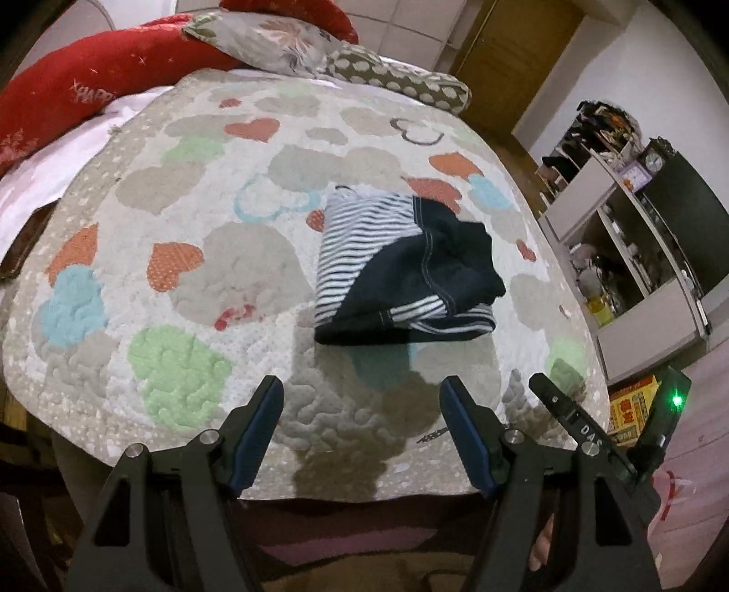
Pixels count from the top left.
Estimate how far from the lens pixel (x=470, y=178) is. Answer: roughly 433 mm
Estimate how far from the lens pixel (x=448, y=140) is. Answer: roughly 495 mm
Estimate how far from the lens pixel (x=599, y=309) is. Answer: roughly 1070 mm
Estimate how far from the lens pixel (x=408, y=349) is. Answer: roughly 237 mm
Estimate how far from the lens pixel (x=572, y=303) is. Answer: roughly 370 mm
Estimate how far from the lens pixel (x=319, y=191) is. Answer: roughly 311 mm
